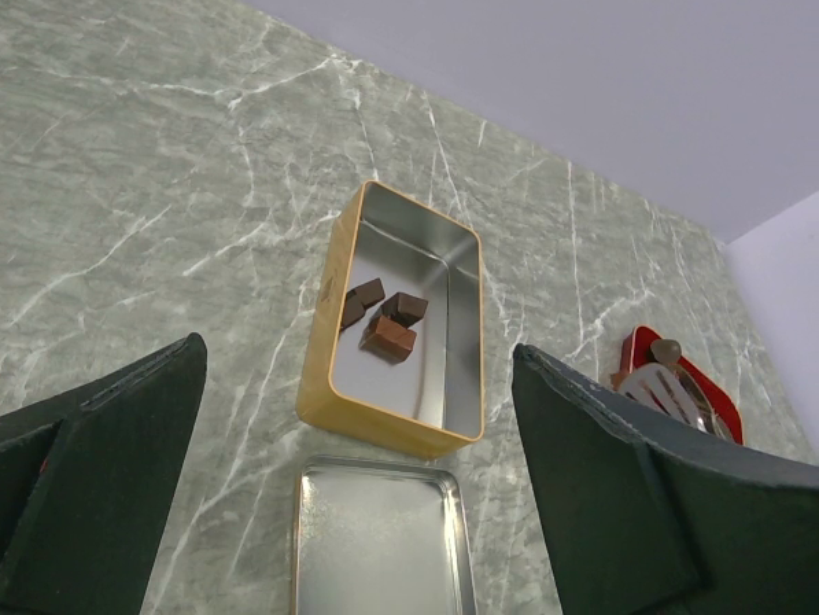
Prompt: Must the jaws be moved left so they line up with the dark chunk at pixel (402, 306)? (yes/no)
Response: No

Prompt: gripper pushed 30cm where it points... still short of the dark chunk at pixel (402, 306)? (yes/no)
Response: No

